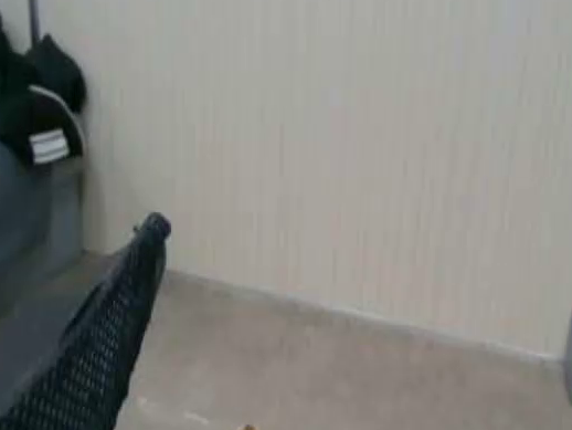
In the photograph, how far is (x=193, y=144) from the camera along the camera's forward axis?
1289mm

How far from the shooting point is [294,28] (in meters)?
1.167

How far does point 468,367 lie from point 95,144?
949 millimetres

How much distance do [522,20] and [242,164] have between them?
0.641m

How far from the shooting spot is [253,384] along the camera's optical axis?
3.379 ft

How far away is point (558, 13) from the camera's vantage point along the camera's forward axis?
1006mm

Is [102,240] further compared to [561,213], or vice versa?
[102,240]

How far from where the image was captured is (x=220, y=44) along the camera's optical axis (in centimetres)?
122.2

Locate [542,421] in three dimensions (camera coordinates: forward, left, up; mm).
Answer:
(958, -487, -294)

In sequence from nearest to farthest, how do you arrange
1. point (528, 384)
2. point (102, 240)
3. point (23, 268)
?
1. point (528, 384)
2. point (23, 268)
3. point (102, 240)

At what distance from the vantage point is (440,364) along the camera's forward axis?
1.109 metres

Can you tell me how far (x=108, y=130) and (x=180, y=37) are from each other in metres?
0.255

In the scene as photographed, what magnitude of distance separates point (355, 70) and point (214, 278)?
0.508 meters

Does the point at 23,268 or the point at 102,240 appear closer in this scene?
the point at 23,268

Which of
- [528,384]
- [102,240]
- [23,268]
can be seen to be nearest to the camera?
[528,384]

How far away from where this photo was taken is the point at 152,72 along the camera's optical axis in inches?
50.51

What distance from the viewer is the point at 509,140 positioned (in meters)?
1.078

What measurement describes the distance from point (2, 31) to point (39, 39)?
0.253ft

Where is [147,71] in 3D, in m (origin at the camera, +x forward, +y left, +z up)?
(1.285, 0.306, 0.240)

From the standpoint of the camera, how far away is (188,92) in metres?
1.267

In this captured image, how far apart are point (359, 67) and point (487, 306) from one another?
19.04 inches

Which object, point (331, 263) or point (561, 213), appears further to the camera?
point (331, 263)

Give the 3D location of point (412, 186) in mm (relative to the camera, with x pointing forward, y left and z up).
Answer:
(1158, -276, 46)
